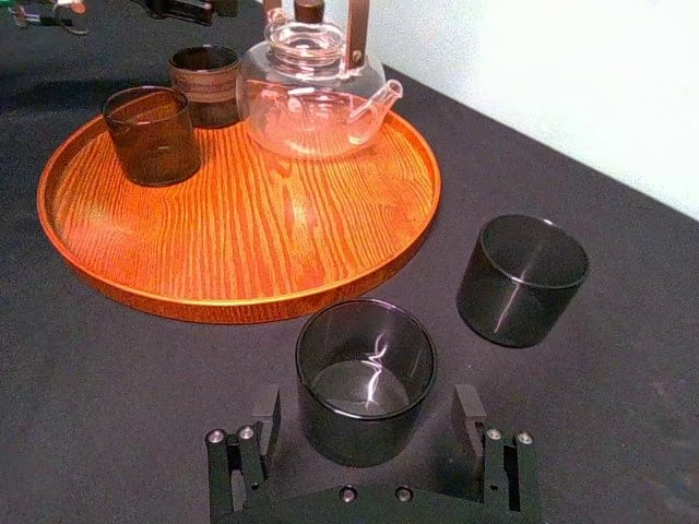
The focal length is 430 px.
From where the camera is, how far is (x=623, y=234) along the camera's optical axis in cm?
35.7

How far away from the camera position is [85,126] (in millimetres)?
399

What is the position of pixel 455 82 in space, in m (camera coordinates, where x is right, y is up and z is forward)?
(0.126, 0.227, 0.521)

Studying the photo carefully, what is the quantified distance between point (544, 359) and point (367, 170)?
0.221 meters

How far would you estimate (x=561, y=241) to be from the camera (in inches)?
10.68

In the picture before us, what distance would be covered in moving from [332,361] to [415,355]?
1.99 inches

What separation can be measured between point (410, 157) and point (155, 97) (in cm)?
23.3

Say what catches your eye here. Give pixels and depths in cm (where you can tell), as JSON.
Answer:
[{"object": "glass", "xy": [367, 370]}, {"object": "tray", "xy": [252, 235], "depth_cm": 32.6}, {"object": "teapot", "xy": [310, 108], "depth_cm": 36.1}]

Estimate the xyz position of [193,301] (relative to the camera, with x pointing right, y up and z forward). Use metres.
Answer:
(-0.095, -0.020, 0.257)

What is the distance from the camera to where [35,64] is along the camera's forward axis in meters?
0.525

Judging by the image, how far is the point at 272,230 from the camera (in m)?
0.331

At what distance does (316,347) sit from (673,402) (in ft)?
0.697

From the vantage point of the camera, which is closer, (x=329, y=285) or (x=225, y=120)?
(x=329, y=285)

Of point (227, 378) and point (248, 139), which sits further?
point (248, 139)

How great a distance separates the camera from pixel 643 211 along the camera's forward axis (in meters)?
0.379

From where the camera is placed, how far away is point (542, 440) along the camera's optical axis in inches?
9.08

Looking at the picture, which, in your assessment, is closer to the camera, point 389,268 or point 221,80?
point 389,268

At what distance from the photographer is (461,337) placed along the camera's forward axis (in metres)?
0.275
